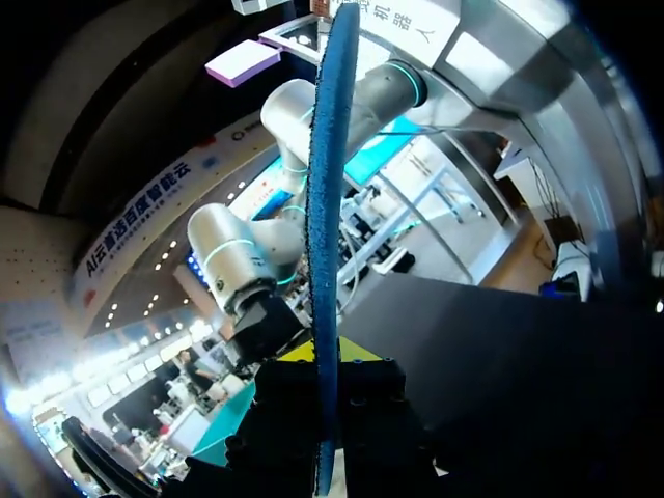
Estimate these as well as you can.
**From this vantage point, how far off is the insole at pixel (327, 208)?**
Roughly 0.057 m.

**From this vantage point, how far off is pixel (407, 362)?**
Roughly 0.404 m.

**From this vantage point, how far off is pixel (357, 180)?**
Roughly 1.442 m.

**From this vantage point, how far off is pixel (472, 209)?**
Roughly 2.565 m.

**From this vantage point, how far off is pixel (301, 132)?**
Roughly 0.313 m.

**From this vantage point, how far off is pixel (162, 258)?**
Roughly 5.492 m.

